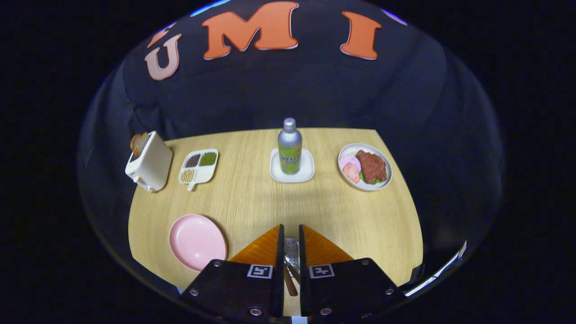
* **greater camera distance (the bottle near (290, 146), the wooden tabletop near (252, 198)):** the wooden tabletop
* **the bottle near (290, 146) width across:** 2.3 in
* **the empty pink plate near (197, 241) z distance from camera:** 11.9 in
